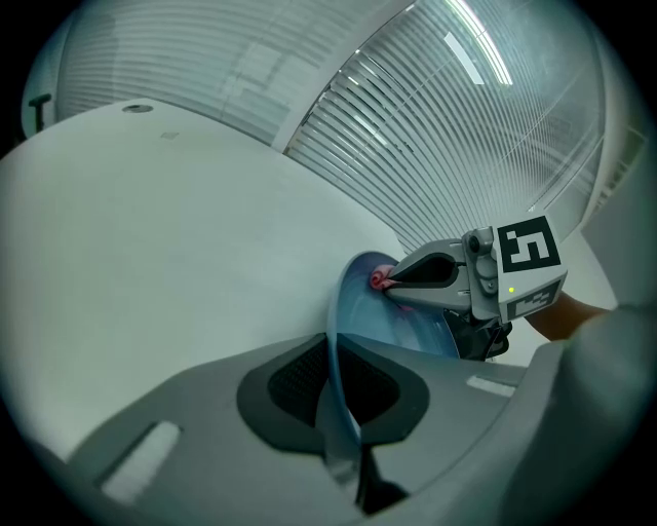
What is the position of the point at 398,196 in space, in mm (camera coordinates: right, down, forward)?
(210, -193, 423)

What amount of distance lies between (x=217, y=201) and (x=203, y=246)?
57mm

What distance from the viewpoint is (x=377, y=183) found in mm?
394

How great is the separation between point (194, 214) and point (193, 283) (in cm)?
6.6

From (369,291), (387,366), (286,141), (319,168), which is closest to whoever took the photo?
(387,366)

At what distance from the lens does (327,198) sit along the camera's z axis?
0.955 feet

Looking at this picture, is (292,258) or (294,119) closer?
(292,258)

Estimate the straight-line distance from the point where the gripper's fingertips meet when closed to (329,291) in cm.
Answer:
5.4

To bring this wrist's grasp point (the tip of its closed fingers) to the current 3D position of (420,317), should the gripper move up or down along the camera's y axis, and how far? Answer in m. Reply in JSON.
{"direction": "down", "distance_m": 0.032}

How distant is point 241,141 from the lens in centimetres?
22.9

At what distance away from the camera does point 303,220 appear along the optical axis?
0.659ft

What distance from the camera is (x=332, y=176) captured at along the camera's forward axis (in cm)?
37.9

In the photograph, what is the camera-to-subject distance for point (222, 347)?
0.076 metres

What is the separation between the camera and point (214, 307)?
8.5 cm

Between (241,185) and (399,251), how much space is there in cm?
36.8

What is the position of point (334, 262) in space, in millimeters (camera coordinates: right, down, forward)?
(7, 2, 190)

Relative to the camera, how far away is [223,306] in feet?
0.294

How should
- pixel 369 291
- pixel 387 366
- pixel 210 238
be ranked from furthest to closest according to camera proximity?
pixel 369 291 → pixel 210 238 → pixel 387 366

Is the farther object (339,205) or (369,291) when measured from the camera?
(339,205)

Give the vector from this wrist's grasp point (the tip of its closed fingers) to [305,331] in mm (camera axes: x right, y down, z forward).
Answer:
(-27, 3, 7)

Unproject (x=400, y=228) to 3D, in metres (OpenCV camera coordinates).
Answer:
(0.254, -0.114, 0.512)

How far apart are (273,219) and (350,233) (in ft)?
0.454

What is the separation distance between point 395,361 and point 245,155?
1.028ft

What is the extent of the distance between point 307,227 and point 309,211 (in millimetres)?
41

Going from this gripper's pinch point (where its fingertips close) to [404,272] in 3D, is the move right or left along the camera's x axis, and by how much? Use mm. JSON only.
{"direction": "right", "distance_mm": 86}

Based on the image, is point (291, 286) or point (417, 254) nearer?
point (291, 286)

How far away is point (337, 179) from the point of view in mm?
385
